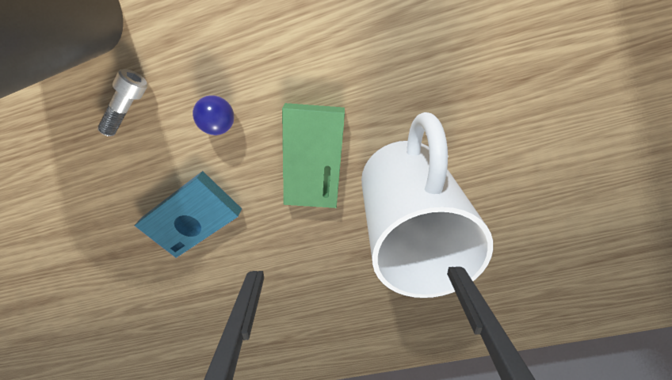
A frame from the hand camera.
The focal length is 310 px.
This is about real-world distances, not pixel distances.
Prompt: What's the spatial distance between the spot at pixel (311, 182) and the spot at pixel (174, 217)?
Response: about 12.7 centimetres

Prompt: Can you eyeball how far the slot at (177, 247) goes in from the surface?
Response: about 0.6 centimetres

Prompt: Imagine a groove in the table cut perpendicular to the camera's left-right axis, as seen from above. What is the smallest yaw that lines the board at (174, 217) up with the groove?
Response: about 54°

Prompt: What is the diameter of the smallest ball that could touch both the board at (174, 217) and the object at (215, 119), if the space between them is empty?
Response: about 4.4 centimetres

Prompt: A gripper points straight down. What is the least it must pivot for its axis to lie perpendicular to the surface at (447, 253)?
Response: about 90°

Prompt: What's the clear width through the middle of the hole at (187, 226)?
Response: about 2.4 centimetres

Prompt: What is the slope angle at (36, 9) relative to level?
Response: about 83°

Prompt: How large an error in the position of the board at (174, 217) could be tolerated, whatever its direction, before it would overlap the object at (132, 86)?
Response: about 6.2 centimetres

